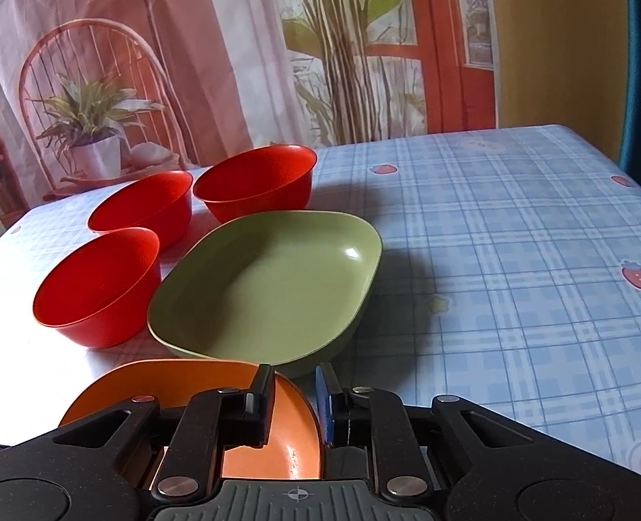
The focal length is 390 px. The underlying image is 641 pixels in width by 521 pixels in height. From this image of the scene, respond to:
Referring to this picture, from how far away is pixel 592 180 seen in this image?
343mm

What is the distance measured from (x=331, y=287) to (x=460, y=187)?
0.618 ft

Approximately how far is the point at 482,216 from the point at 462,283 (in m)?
0.092

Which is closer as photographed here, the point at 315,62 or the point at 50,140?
the point at 315,62

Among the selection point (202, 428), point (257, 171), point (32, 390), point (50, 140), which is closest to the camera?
point (202, 428)

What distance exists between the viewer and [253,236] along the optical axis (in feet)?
1.062

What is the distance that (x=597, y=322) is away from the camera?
0.209m

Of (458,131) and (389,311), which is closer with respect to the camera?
(389,311)

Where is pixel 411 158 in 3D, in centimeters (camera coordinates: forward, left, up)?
(44.4, -10.8, 12.1)

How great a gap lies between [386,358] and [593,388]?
5.12 inches

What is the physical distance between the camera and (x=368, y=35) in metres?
0.498

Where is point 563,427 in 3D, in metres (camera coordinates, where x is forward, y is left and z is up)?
(0.162, -0.129, -0.085)

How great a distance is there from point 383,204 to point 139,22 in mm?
523

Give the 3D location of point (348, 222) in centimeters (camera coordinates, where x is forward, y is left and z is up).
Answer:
(29.3, -2.1, 2.9)

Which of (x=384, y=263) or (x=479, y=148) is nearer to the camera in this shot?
(x=384, y=263)

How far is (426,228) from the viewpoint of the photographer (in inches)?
12.82

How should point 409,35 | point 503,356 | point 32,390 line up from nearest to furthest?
point 503,356 < point 32,390 < point 409,35

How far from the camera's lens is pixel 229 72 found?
1.863ft

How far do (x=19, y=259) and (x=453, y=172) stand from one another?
1.953 ft

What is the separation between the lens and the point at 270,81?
0.570 meters

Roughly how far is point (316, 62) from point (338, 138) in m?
0.133

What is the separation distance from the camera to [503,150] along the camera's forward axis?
424 millimetres

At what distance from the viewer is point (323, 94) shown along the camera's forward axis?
571 millimetres
